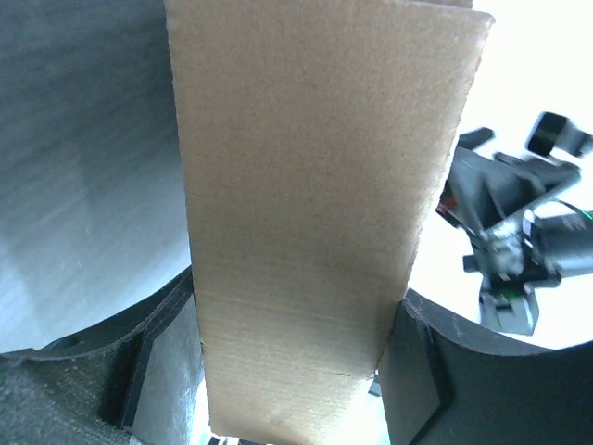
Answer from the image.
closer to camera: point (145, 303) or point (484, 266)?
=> Point (145, 303).
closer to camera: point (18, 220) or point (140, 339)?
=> Point (140, 339).
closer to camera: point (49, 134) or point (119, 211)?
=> Point (49, 134).
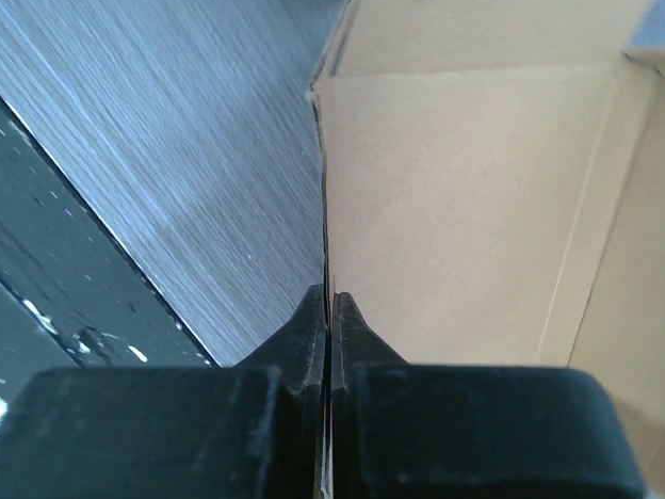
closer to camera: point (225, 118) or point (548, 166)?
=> Point (225, 118).
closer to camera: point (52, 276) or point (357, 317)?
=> Point (357, 317).
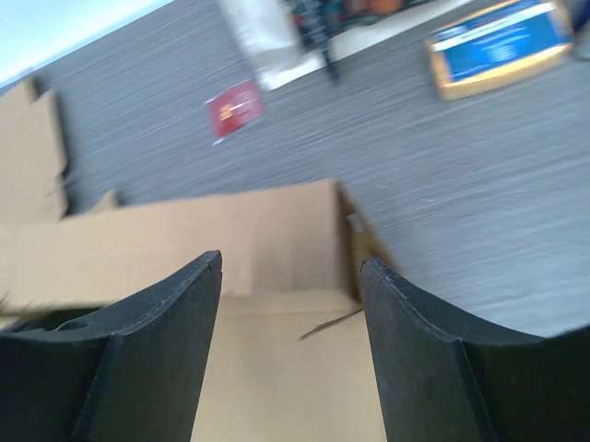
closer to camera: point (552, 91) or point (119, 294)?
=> Point (119, 294).
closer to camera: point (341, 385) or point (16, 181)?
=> Point (341, 385).
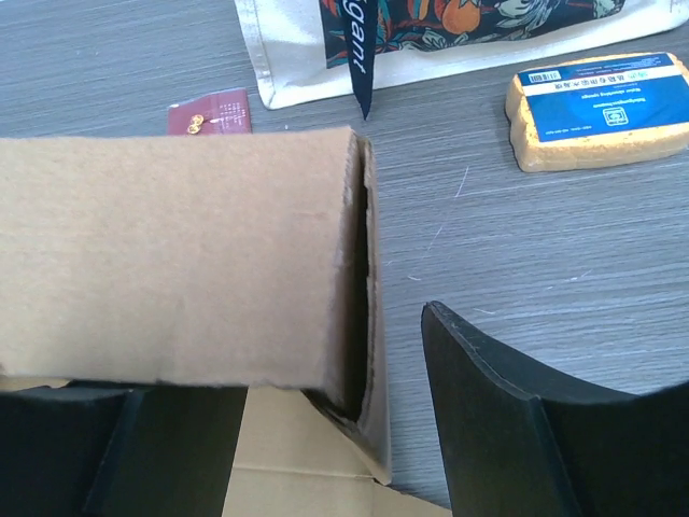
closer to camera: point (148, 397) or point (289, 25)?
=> Point (148, 397).
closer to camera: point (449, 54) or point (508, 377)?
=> Point (508, 377).
